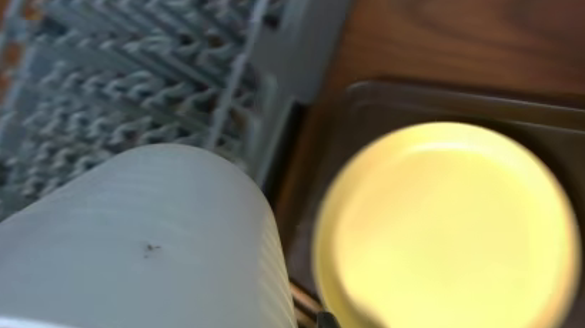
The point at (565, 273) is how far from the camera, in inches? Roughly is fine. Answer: About 11 inches.
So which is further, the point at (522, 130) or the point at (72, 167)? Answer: The point at (72, 167).
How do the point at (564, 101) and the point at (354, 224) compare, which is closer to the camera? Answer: The point at (564, 101).
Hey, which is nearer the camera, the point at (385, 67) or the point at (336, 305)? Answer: The point at (336, 305).
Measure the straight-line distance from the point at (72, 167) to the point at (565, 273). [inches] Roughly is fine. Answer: About 23 inches.
